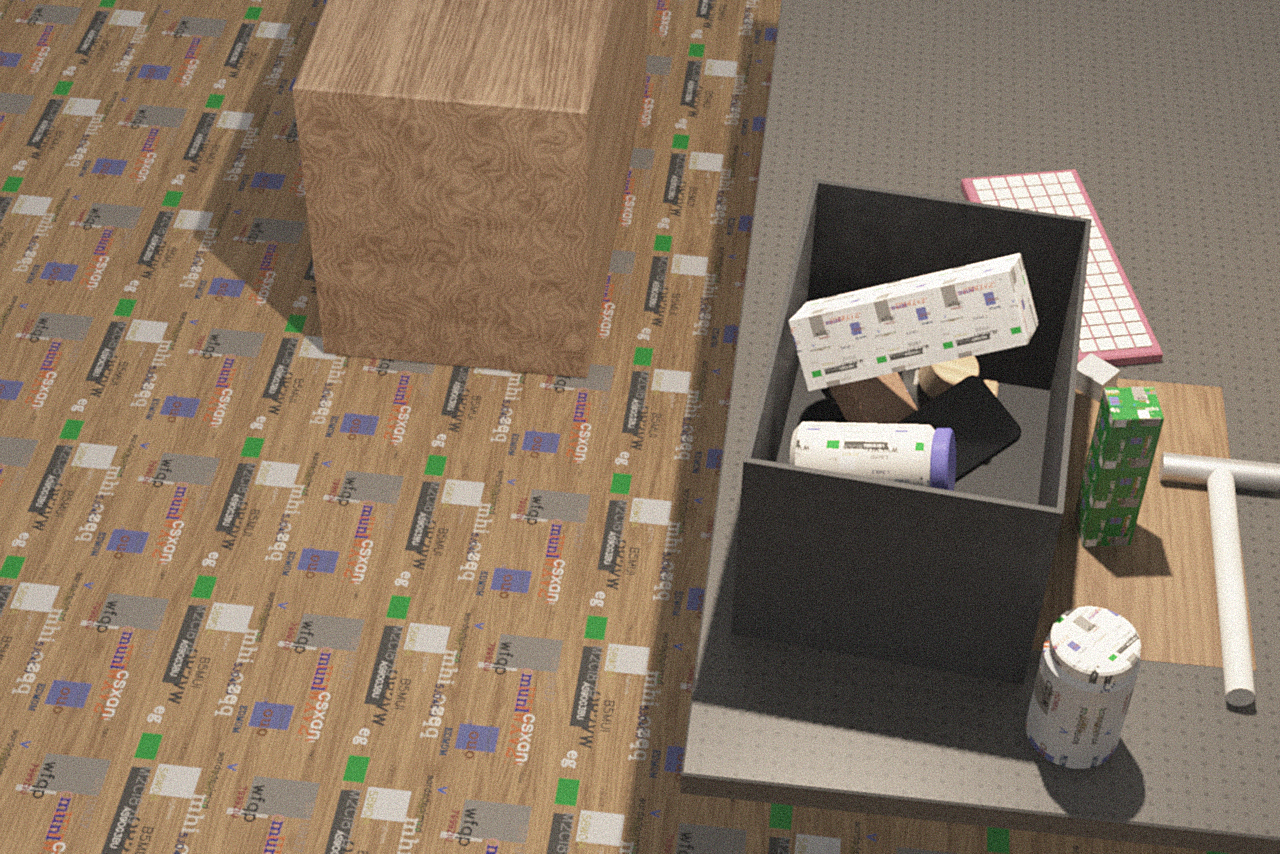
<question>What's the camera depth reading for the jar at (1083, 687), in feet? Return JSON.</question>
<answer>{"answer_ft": 5.7}</answer>
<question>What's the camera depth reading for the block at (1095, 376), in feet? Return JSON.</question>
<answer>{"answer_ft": 6.9}</answer>
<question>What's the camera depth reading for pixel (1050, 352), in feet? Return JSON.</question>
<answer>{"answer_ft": 6.9}</answer>
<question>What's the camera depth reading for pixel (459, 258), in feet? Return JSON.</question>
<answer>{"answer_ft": 10.1}</answer>
